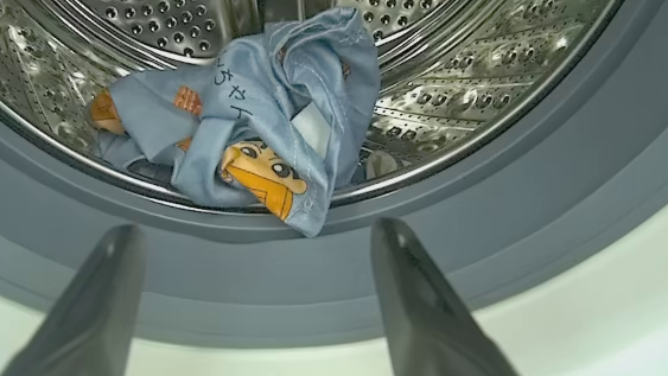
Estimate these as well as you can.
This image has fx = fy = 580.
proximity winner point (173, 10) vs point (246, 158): point (246, 158)
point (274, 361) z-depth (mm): 247
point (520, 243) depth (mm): 218
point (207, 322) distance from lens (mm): 222
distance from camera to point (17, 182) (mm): 208
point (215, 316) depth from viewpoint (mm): 222
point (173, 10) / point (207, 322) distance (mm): 319
